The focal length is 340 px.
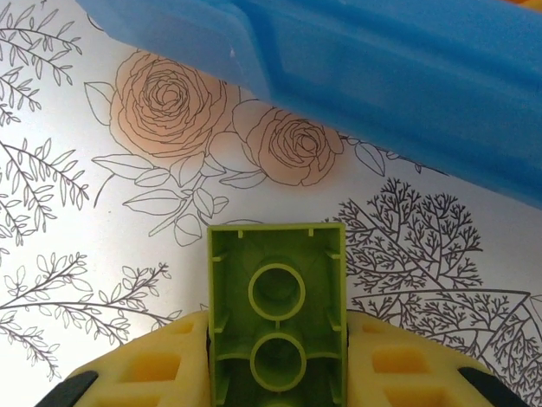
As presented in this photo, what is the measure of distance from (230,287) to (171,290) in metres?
0.022

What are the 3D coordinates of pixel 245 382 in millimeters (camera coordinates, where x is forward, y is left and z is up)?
(87, 7, -46)

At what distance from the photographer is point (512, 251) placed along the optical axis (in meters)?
0.097

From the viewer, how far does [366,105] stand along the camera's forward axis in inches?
2.62

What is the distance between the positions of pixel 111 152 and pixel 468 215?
110 mm

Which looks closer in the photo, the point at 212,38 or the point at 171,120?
the point at 212,38

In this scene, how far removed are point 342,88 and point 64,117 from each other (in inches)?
3.56

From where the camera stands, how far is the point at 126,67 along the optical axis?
0.107 metres

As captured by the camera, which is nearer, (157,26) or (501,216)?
(157,26)

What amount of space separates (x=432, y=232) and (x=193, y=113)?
0.263 feet

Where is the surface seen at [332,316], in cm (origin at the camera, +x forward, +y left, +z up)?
(8.3, -1.5, -2.8)

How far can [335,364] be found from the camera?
0.272 ft

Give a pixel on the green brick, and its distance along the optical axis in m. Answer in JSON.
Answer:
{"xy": [276, 326], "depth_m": 0.082}

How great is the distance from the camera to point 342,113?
0.074m

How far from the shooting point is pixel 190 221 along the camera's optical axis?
10.3cm

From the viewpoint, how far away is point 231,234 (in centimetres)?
9.1

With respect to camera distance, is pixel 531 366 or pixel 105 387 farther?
pixel 531 366

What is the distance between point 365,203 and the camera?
10.0 centimetres
